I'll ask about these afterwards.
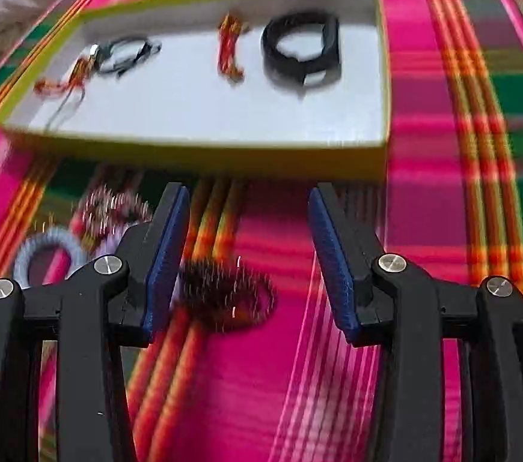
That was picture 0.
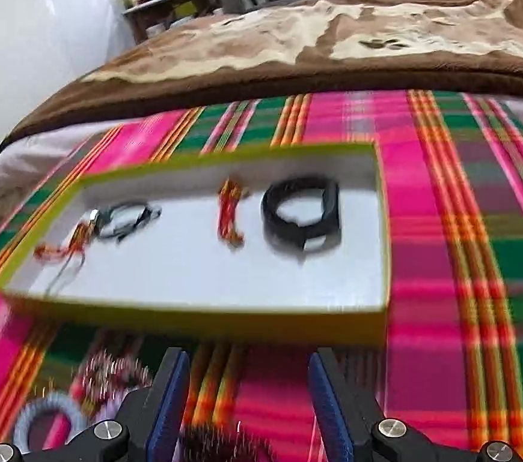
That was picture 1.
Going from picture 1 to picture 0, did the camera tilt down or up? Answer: down
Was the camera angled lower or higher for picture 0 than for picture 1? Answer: lower
